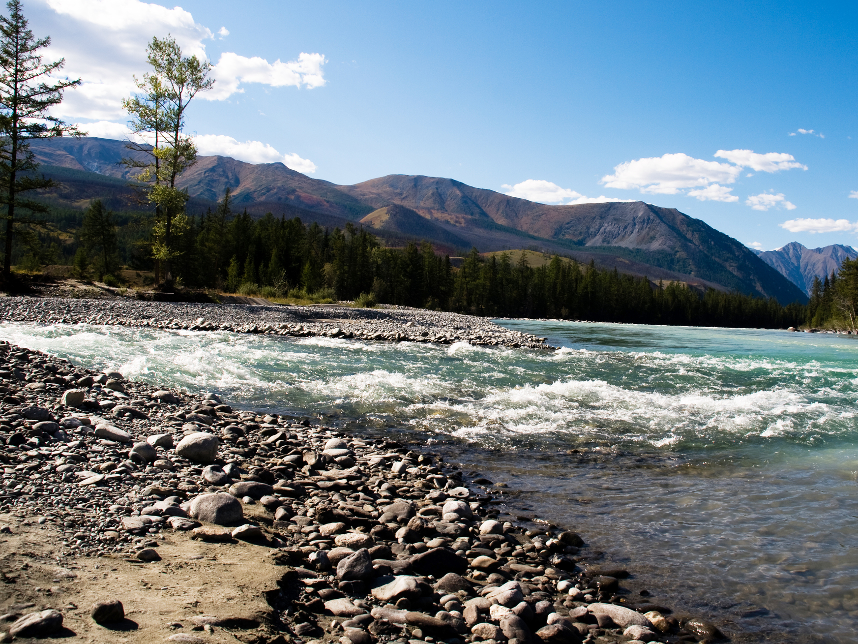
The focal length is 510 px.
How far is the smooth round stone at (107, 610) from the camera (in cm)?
241.0
